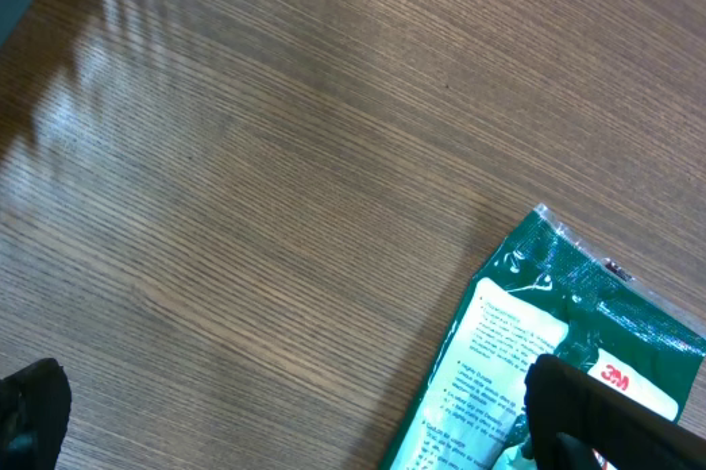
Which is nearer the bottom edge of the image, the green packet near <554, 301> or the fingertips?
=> the fingertips
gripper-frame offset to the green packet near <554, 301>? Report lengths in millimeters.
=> 134 right, 63 down, 118 forward
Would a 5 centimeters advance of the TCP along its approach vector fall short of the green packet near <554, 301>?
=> yes
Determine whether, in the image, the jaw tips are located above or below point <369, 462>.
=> above
